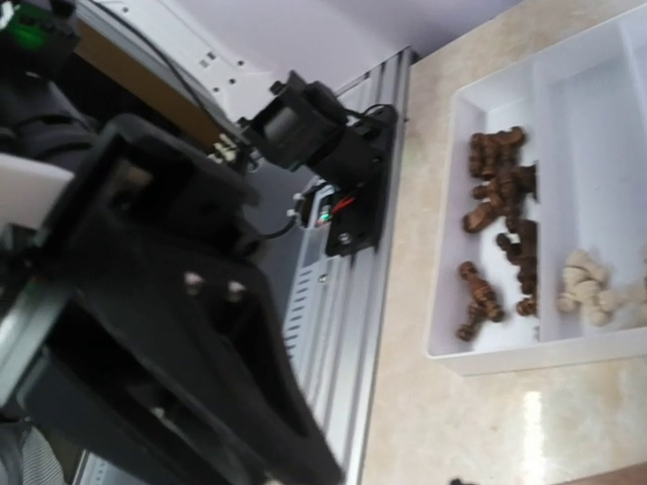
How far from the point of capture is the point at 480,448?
309 millimetres

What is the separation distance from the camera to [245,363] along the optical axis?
0.486 ft

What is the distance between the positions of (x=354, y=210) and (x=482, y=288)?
0.20 meters

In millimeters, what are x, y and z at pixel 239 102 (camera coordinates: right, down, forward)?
(-72, -127, 456)

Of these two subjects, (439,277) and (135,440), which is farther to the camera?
(439,277)

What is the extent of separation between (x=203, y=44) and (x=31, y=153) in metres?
0.31

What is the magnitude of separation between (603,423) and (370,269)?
0.854ft

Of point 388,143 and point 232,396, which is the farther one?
point 388,143

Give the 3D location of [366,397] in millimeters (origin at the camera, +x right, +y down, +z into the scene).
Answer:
(38, 124, 402)

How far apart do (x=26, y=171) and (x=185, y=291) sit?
5.2 centimetres

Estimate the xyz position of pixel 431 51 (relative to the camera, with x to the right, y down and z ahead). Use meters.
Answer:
(0.150, -0.255, 0.655)

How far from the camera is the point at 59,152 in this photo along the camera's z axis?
15.7 centimetres

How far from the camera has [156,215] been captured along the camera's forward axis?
0.14 m

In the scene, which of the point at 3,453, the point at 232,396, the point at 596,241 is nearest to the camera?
the point at 232,396

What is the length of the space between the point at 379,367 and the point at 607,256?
0.20 m

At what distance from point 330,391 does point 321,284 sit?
0.12 m

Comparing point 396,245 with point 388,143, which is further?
point 388,143

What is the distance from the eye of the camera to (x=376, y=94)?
0.66 m

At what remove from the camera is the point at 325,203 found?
1.992ft

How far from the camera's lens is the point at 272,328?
0.15 m

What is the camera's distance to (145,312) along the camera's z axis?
0.12 meters

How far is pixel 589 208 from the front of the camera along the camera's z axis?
33.5 cm

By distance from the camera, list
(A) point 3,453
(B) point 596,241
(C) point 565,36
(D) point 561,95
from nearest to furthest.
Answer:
(B) point 596,241 → (D) point 561,95 → (C) point 565,36 → (A) point 3,453
